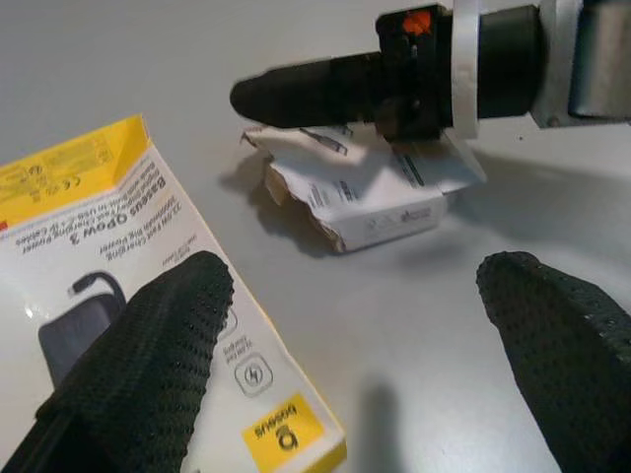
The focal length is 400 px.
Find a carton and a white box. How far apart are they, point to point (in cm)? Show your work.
Carton: pixel (99, 208), depth ≈ 18.4 cm
White box: pixel (385, 197), depth ≈ 20.4 cm
Offset across the image ≈ 13.5 cm
Depth offset = 20.4 − 18.4 = 2.0 cm
Distance = √(offset across the image² + depth offset²) = √(13.5² + 2.0²) = 13.6 cm
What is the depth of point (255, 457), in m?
0.13
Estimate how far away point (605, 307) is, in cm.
6.9
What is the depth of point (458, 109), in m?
0.17
